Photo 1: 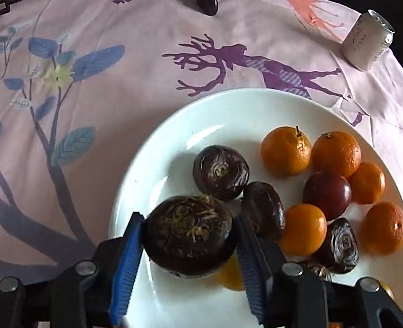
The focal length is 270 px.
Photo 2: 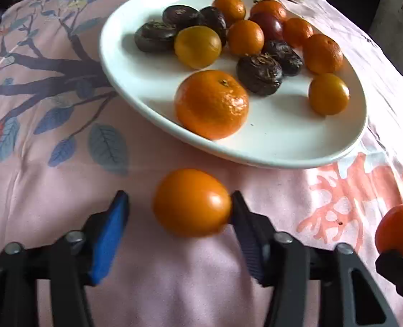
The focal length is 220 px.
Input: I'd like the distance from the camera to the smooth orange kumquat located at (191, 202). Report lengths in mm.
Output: 100 millimetres.
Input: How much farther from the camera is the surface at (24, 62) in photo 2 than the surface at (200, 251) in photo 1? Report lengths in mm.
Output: 55 millimetres.
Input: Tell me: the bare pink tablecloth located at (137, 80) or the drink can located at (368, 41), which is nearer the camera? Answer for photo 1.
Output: The bare pink tablecloth.
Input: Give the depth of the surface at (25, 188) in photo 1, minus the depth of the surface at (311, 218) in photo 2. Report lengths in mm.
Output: 32 millimetres.
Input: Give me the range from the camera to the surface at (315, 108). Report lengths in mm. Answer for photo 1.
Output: 229 millimetres.
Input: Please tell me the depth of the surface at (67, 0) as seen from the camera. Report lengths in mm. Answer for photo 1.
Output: 284 millimetres.
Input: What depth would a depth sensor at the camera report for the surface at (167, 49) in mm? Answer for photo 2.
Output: 164 millimetres.
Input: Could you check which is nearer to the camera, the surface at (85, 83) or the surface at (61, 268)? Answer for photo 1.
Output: The surface at (61, 268).
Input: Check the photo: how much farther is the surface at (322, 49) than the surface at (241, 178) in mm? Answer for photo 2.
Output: 35 millimetres.
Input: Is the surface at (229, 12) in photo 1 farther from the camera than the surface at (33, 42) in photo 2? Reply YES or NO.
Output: YES.
